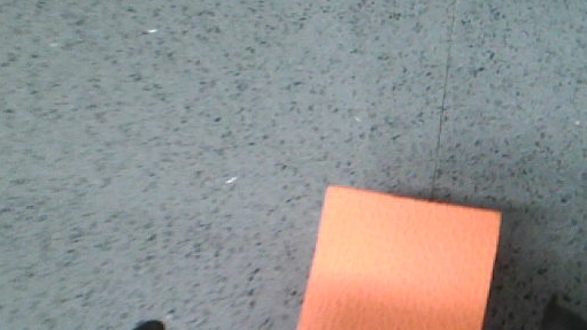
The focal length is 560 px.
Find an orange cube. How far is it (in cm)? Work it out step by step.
Position in the image: (401, 276)
Edges: (310, 275), (485, 305)
Apparent size = √((485 − 310)² + (305 − 275)²) = 178 px
Real size ≈ 5.8 cm
Depth = focal length × real size / apparent size = 560 × 5.8 / 178 = 18.2 cm
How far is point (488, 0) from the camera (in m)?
0.280
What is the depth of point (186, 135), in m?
0.278
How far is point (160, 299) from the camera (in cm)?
25.7
